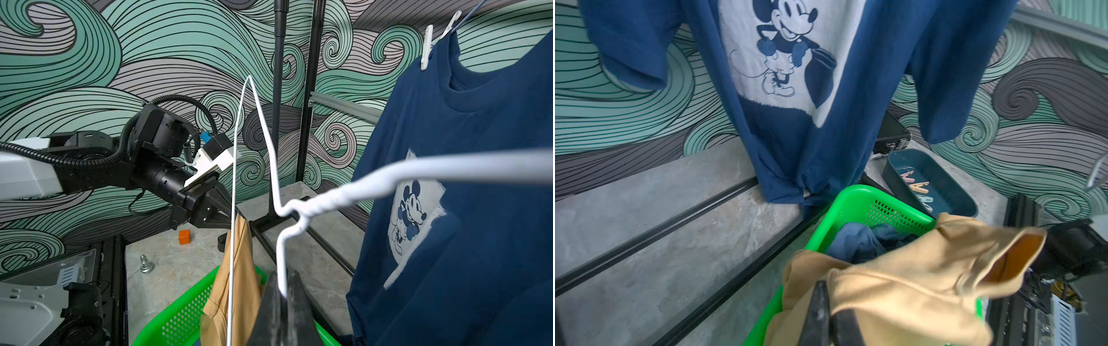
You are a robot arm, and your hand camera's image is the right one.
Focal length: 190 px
Can you tell how far the point at (630, 143) is from the camera in cm? No need to be exact.
Answer: Somewhere near 42 cm.
Of the two, the point at (999, 76) and the blue tee at (857, 242), which is closest to the camera?
Answer: The nearer one is the blue tee at (857, 242).
How far does the point at (713, 16) lie from the point of view of this shot in cm? No need to be exact.
Answer: I'd say 23 cm.
How far does the camera sit from the point at (911, 128) in cm? No need to be exact.
Answer: The point at (911, 128) sits about 85 cm away.
How much distance separates the camera from the point at (641, 266) in cm? No need to be exact.
Answer: 32 cm or so.
Given 22 cm, is the point at (619, 158) nearer the camera than that?
Answer: No.
